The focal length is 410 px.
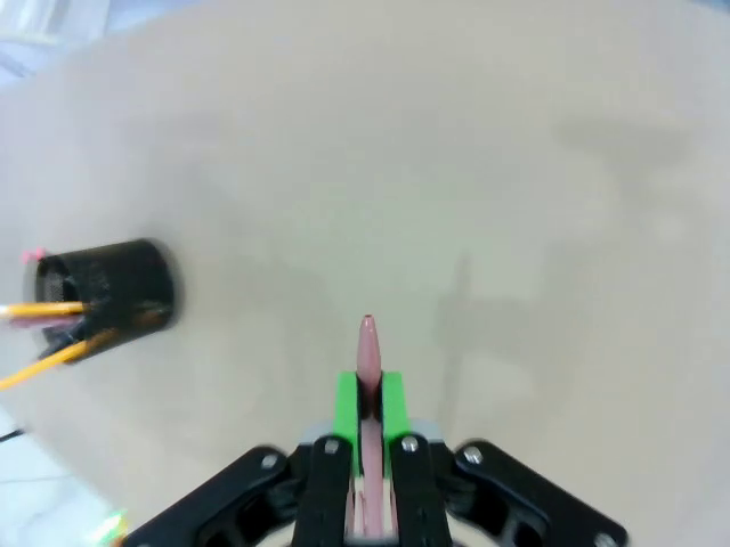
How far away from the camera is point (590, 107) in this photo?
0.620ft

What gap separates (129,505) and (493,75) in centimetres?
61.2

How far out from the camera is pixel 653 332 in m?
0.199

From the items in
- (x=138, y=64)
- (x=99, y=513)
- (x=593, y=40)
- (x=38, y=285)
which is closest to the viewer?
(x=593, y=40)

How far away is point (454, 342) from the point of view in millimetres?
243

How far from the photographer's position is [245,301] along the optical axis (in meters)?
0.292

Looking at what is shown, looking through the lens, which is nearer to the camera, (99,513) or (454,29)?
(454,29)

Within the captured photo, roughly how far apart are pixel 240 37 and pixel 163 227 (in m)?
0.160

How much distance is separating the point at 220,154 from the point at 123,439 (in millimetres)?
348

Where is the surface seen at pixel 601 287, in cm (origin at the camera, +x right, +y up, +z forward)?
(13.2, -0.2, 20.7)

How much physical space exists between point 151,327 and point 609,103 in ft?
1.151

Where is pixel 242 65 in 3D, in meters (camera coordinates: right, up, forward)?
(-0.086, 0.152, 0.252)

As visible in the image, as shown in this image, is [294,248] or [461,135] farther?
[294,248]

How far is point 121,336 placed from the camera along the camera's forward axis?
10.65 inches

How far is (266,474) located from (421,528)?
47mm

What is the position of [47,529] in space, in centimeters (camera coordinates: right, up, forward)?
(-66.0, -51.0, 56.0)

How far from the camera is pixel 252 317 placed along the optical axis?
292 millimetres

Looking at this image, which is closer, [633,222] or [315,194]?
[633,222]

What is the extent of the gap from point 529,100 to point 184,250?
26.4 centimetres

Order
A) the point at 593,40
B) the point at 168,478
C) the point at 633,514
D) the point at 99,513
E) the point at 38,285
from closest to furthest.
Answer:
the point at 593,40, the point at 633,514, the point at 38,285, the point at 168,478, the point at 99,513

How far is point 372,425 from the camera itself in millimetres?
154

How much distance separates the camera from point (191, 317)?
31.5 centimetres

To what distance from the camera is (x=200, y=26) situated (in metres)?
0.257
